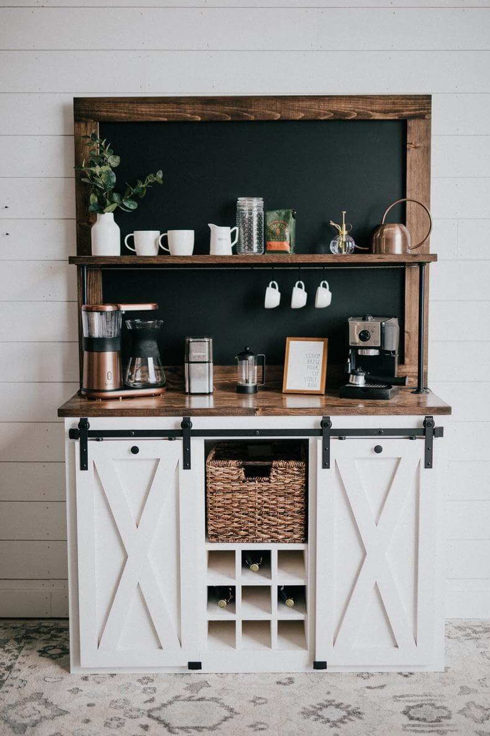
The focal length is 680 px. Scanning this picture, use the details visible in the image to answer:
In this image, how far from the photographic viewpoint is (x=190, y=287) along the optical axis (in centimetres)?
293

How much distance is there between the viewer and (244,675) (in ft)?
8.22

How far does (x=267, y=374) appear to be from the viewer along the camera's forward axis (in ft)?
9.67

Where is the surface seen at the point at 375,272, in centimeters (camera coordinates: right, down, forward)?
(56, -41, 292)

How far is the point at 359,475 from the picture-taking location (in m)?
2.43

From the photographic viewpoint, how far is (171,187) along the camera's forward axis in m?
2.89

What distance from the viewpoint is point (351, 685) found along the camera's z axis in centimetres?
244

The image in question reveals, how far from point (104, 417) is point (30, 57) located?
1.56 meters

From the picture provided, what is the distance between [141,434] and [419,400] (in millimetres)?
1027

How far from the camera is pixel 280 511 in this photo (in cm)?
251

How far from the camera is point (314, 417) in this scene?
7.98 ft

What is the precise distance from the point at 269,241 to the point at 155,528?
1216mm

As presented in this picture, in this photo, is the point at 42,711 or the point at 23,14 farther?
the point at 23,14

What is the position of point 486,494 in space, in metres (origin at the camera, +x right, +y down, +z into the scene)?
(1.06, 0.55, 3.01)

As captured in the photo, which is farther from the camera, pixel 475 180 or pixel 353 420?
pixel 475 180

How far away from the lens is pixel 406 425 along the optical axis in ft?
7.98

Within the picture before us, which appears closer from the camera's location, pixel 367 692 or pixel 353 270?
pixel 367 692

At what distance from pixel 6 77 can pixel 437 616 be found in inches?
107

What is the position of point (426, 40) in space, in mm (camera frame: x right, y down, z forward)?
(750, -1352, 2826)

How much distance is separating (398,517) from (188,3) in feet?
7.22

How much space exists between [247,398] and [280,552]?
25.7 inches
